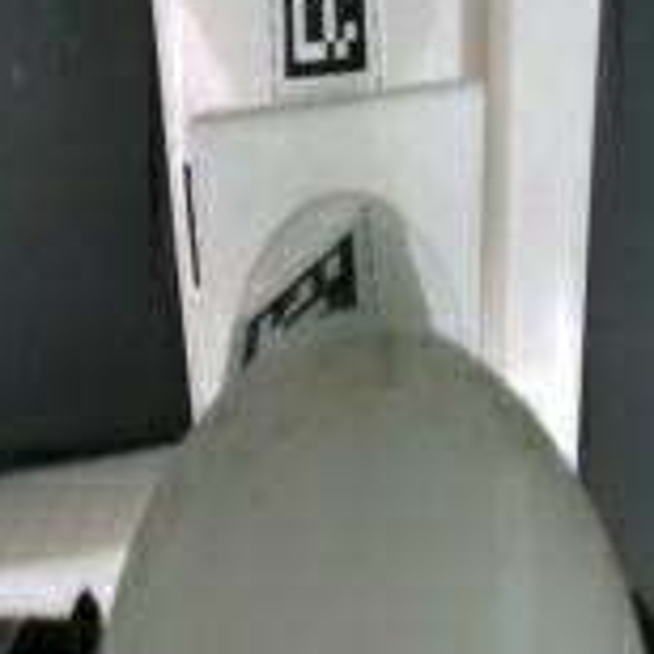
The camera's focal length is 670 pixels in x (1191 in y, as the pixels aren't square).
Q1. What is the depth value of the surface at (x=116, y=477)? Give it in m. A rough figure will do.
A1. 0.20 m

Q2. What is the depth value of the surface at (x=19, y=494)? Give it in m. A rough figure will do.
A2. 0.20 m

Q3. What is the depth value of the surface at (x=40, y=592)? Give it in m. A rough figure will do.
A3. 0.18 m

Q4. What is the depth value of the surface at (x=439, y=248)? Give it in m. A rough figure will do.
A4. 0.13 m

